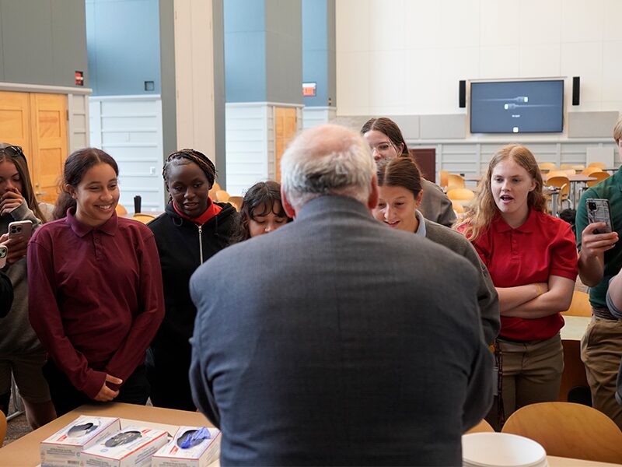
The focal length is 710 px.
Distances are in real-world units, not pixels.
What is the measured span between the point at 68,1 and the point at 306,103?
9501 mm

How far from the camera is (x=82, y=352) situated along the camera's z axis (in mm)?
2674

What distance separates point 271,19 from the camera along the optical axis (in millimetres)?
13656

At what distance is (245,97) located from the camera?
45.1ft

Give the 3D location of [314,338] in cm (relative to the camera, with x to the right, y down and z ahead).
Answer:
(1, 18, 123)

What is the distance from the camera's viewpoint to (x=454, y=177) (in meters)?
12.5

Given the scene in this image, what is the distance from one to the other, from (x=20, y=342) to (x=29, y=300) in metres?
0.51

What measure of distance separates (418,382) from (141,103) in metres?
10.3

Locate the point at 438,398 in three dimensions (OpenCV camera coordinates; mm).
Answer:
(229, 294, 1264)

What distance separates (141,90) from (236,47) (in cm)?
341

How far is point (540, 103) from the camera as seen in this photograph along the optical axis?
643 inches

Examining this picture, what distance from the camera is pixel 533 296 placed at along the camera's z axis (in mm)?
2910

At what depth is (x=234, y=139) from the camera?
14211mm

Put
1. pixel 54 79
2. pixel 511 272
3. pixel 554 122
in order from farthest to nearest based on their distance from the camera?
pixel 554 122 → pixel 54 79 → pixel 511 272

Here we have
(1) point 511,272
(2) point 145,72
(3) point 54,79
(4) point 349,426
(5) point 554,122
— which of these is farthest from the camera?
(5) point 554,122

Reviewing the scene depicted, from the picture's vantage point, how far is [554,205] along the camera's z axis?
11344mm

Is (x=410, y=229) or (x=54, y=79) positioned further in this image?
(x=54, y=79)

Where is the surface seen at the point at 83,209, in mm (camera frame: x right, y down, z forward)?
(-884, -92, 2744)

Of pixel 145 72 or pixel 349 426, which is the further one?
pixel 145 72

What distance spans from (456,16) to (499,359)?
15313mm

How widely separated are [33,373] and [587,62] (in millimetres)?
15664

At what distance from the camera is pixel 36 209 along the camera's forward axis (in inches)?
129
